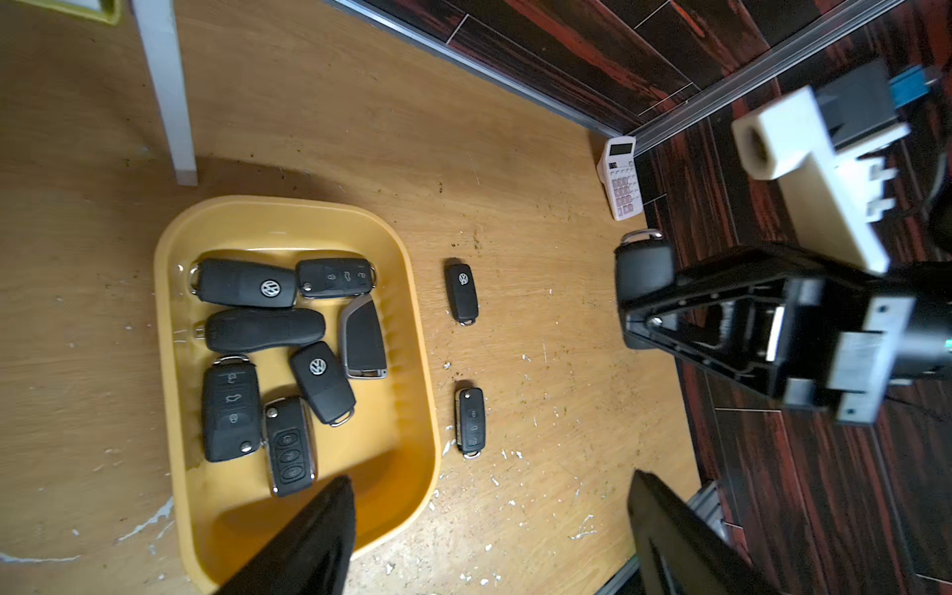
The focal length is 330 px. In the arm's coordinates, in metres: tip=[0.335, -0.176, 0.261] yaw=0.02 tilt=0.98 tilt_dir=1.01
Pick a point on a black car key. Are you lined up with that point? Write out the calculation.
Black car key: pixel (644, 267)
Where the gripper would land if lowered vertically: (305, 439)
Error right in the image: about 0.115 m
Error up in the image: about 0.094 m
Image right, in the arm's axes = (cos(yaw), sin(yaw)) = (cos(0.02), sin(0.02)) = (1.000, 0.020)
Image up, in the arm's axes = (-sin(yaw), cos(yaw)) = (-0.020, 1.000)
Move = error right * image right + error up * image up = 0.115 * (1.000, 0.020) + 0.094 * (-0.020, 1.000) = (0.113, 0.096) m
Goal = tip + move = (0.335, -0.176) + (0.113, 0.096) = (0.448, -0.080) m
Distance to move = sqrt(0.113^2 + 0.096^2) = 0.148 m
Lined up (within 0.02 m)? 0.148 >= 0.02, so no
